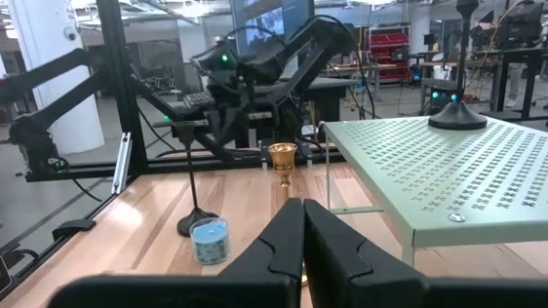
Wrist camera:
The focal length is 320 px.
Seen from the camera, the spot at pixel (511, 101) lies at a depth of 3661 millimetres.
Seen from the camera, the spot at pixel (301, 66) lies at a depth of 773 millimetres.
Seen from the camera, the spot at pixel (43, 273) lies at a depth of 410 millimetres.
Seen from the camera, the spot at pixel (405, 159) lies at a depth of 305 millimetres.
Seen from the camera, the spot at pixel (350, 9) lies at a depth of 4240 millimetres.
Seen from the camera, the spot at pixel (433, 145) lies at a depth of 343 millimetres.
